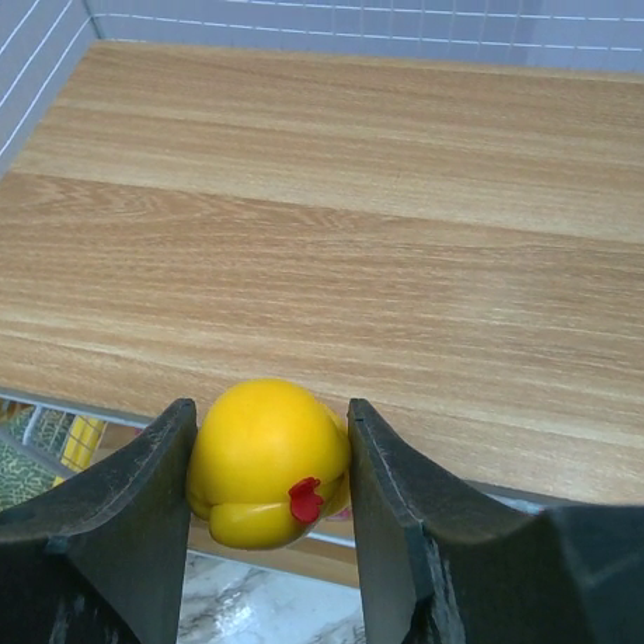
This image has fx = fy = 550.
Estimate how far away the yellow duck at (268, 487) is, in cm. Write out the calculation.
Physical size ≈ 4.0 cm
Opposite edges: (268, 379), (268, 547)
Apparent size = 547 - 379 = 168 px
Distance from the camera = focal length · physical size / apparent size = 550 · 4.0 / 168 = 13.1 cm
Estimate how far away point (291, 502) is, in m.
0.118
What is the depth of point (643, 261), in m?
0.186
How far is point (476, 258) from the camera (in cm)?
19.2
